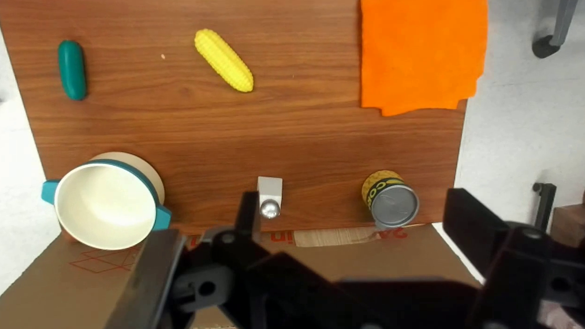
Input: Could you estimate how far the point at (554,137) is from the camera (centimeters)?
Output: 129.8 centimeters
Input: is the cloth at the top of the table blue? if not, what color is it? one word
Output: orange
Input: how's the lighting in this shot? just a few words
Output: bright and fairly even
Input: i need the depth for the yellow corn cob near (225,61)
Use centimeters.
Output: 41.0 centimeters
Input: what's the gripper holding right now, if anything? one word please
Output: nothing
Input: How far from the point at (488,173) is the corn can near (394,206) (centimeters)?
Output: 107.8 centimeters
